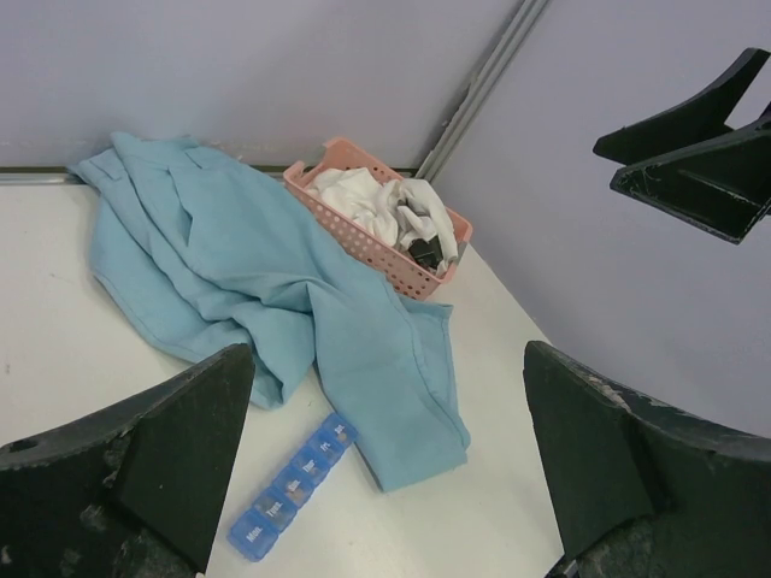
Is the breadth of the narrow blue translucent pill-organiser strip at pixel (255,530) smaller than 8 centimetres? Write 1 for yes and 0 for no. 1
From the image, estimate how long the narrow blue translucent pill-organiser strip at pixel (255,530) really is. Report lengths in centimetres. 16.8
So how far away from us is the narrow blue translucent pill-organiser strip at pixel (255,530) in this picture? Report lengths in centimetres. 42.3
